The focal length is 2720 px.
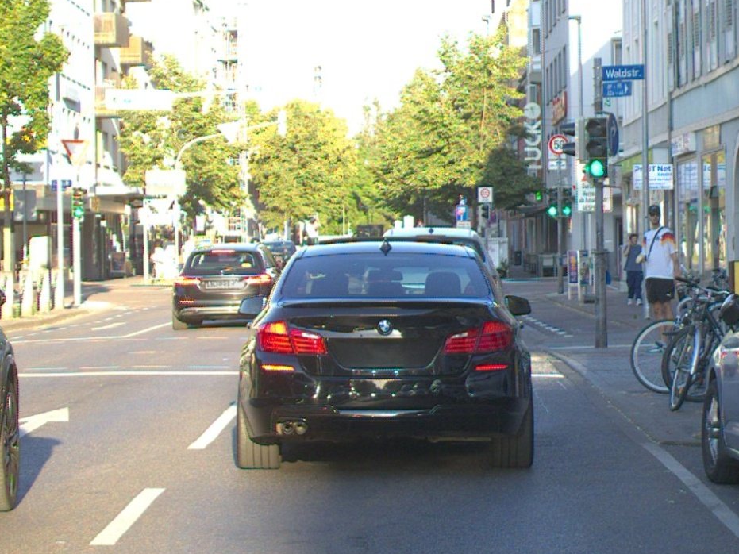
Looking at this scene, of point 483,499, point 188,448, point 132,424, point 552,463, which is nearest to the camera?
point 483,499

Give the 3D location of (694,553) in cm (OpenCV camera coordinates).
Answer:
(156, 132, 1306)

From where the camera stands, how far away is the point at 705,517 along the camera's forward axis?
1463 cm

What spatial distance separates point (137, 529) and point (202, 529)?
1.09 feet

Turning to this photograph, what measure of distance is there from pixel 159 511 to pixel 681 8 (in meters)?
55.9

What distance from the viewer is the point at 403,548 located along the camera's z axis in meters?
13.5

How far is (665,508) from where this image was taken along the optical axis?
595 inches

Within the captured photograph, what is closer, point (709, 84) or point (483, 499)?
point (483, 499)

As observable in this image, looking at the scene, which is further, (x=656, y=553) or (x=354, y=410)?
(x=354, y=410)

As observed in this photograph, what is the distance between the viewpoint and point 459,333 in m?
16.2

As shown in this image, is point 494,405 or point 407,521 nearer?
point 407,521

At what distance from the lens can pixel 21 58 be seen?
55.9 meters

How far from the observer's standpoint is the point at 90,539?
541 inches

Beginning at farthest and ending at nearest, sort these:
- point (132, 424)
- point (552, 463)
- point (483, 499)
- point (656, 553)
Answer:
point (132, 424) → point (552, 463) → point (483, 499) → point (656, 553)

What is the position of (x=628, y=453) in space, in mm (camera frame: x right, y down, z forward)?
(1774, 1204, 18620)

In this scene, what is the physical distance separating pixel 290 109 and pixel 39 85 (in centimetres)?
1321

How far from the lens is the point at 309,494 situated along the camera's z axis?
626 inches

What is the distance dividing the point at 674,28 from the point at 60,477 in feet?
182

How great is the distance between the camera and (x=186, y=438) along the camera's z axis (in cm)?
2006

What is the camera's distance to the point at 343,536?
13680 millimetres

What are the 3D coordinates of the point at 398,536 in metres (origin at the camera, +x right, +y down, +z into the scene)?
(0.14, 1.30, 13.78)

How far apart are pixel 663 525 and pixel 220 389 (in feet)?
41.5

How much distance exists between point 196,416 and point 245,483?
6.21 meters
